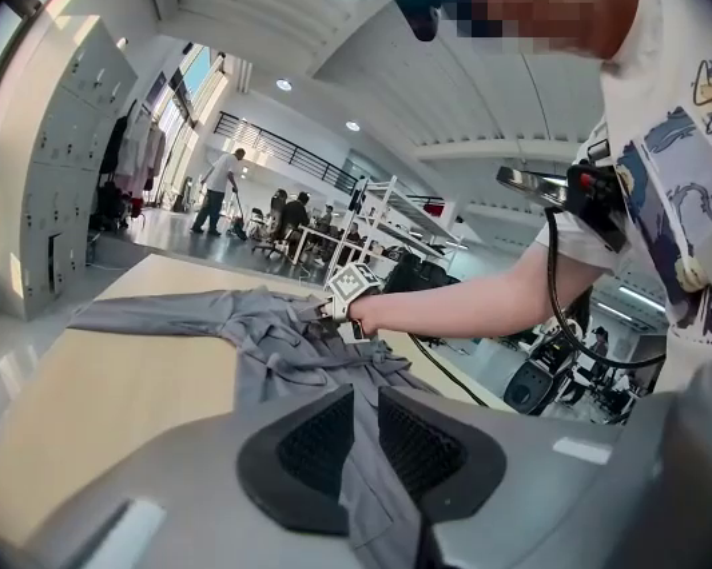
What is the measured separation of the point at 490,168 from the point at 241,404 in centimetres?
357.0

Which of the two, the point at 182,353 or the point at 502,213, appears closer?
the point at 182,353

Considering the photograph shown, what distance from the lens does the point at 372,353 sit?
1.609 ft

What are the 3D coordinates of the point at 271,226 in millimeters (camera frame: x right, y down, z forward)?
(-1464, -1016, 3313)

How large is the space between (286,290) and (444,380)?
2.098ft

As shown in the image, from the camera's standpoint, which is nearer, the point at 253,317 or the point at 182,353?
the point at 182,353

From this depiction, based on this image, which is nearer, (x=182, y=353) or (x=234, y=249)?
(x=182, y=353)

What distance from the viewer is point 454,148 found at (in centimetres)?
225.7

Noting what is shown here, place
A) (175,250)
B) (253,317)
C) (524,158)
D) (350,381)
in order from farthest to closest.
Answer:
1. (175,250)
2. (524,158)
3. (253,317)
4. (350,381)

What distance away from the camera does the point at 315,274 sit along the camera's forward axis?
367.5cm

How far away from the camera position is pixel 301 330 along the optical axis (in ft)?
1.621

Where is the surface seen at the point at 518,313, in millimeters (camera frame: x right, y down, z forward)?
(267, 46, 273)

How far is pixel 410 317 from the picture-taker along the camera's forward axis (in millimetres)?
366

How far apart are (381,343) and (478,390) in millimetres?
366

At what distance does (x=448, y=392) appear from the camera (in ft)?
1.549

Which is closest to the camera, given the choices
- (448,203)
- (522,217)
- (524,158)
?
(524,158)

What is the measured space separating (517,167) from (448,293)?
9.910 feet

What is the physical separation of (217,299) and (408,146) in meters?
3.320

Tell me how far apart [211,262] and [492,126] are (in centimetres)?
357.3

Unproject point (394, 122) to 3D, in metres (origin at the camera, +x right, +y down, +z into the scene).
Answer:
(0.535, -2.319, 2.402)

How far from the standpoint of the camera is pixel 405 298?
382mm

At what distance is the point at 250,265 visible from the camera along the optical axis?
8.634 ft

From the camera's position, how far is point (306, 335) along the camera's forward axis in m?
0.481
